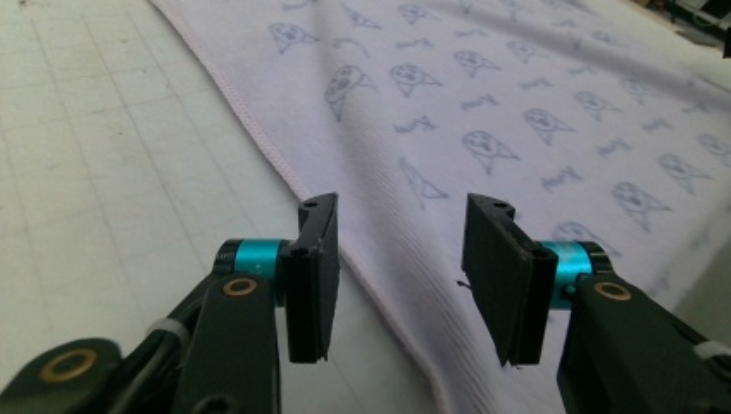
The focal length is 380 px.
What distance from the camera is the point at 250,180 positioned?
0.143m

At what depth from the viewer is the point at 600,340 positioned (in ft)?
0.199

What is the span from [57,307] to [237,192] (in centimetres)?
6.2

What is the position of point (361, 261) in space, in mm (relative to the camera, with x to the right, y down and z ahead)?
(-1, 17, 117)

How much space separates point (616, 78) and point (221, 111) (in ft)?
0.919

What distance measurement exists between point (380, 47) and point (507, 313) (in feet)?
0.614

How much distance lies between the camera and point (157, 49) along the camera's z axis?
17.9cm

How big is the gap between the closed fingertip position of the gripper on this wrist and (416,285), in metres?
0.017

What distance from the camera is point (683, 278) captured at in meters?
0.166

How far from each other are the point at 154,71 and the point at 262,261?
138mm

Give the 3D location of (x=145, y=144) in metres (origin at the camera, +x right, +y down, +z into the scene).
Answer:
(-0.085, -0.024, 0.143)

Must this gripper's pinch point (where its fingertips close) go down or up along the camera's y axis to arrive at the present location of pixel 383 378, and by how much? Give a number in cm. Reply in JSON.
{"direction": "down", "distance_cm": 4.3}

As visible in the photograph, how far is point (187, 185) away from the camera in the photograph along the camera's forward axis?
13.5cm

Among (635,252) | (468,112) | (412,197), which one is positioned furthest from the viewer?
(468,112)

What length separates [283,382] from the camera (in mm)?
103

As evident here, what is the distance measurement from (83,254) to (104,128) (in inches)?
2.21

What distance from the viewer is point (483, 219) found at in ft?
0.303

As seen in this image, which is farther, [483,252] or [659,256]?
[659,256]

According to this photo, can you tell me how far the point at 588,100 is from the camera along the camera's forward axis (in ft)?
0.805

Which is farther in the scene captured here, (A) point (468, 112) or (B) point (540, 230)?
(A) point (468, 112)

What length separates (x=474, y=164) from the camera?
0.180 metres

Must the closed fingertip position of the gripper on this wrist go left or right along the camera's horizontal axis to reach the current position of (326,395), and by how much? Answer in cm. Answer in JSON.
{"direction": "left", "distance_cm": 2.0}

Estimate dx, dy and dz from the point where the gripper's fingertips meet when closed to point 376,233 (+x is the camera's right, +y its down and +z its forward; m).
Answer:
(-0.006, 0.002, 0.016)

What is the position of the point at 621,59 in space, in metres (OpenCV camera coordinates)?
(0.203, -0.117, 0.295)

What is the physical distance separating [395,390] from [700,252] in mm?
171

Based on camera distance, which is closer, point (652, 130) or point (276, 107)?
point (276, 107)

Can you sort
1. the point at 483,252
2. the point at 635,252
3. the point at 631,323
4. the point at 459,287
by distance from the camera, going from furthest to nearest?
1. the point at 635,252
2. the point at 459,287
3. the point at 483,252
4. the point at 631,323
